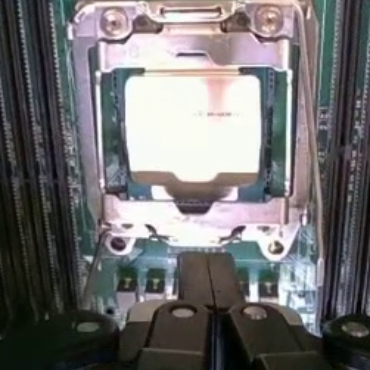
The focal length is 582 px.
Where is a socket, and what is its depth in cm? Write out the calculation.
Position in the image: (190, 20)
Opposite edges: (76, 115), (315, 109)
Size in the image = √((315 - 76)² + (115 - 109)²) = 239 px
Physical size ≈ 7.7 cm
Distance from the camera = focal length · physical size / size in the image = 582 · 7.7 / 239 = 18.8 cm
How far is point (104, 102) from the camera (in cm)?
18.7
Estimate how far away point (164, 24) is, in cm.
17.5
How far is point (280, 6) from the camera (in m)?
0.170
